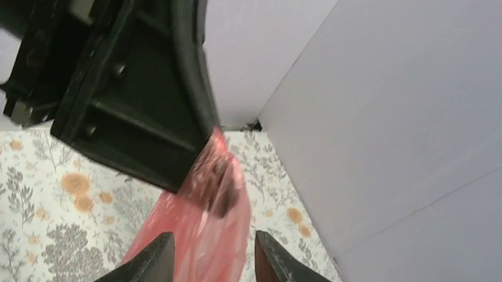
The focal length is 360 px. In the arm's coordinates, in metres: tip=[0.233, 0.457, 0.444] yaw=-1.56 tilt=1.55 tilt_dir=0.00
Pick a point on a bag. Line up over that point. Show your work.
Bag: pixel (208, 217)
Spot straight below the gripper: (192, 266)
Error right in the picture ≈ 0.001 m
Error up in the picture ≈ 0.018 m
Picture right, in the arm's axes = (cos(yaw), sin(yaw)) = (cos(-1.56), sin(-1.56)) = (0.011, -1.000)
Picture up, in the arm's axes = (-sin(yaw), cos(yaw)) = (1.000, 0.011)
Move = error right × picture right + error up × picture up = 0.001 × (0.011, -1.000) + 0.018 × (1.000, 0.011) = (0.018, -0.001) m
New position = tip + move = (0.233, 0.457) + (0.018, -0.001) = (0.251, 0.456) m
Distance to move = √(0.018² + (-0.001)²) = 0.018 m
Lined up to begin with (within 0.02 m)? 0.018 < 0.02, so yes
